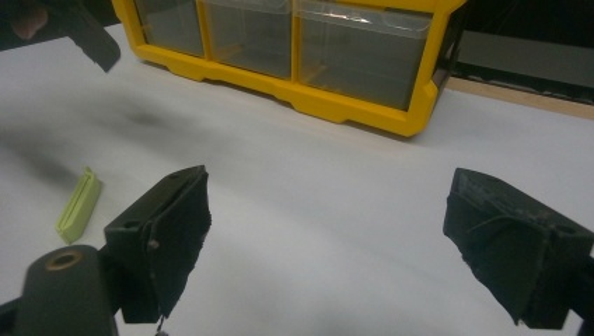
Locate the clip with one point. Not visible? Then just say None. 80,203
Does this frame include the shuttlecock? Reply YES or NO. NO.
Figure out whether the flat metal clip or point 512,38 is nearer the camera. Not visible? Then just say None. None
